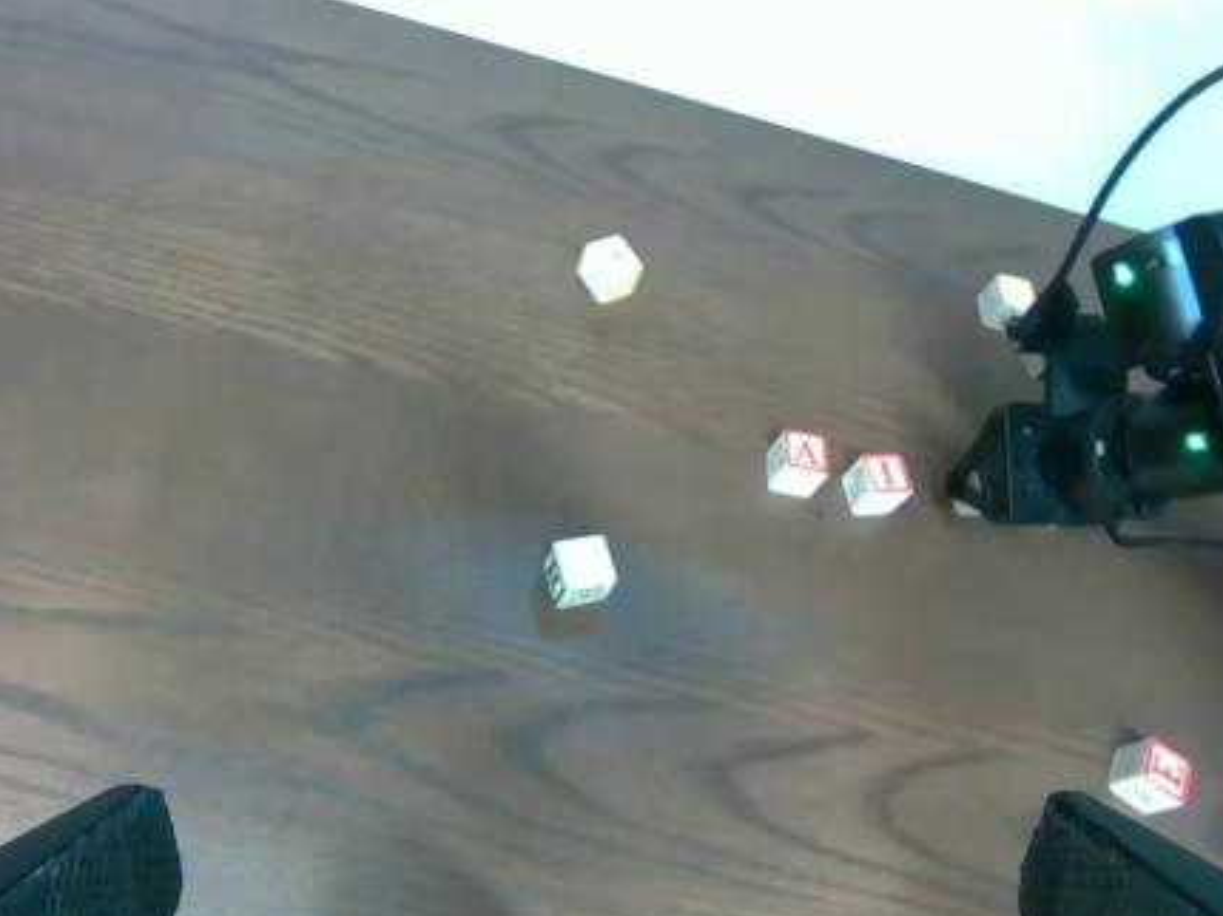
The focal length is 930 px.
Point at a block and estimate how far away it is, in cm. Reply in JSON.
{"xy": [1150, 769], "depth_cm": 54.5}
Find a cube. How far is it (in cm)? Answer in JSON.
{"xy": [797, 465], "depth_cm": 58.6}
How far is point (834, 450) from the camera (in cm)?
63.5
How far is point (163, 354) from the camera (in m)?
0.545
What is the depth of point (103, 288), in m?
0.555
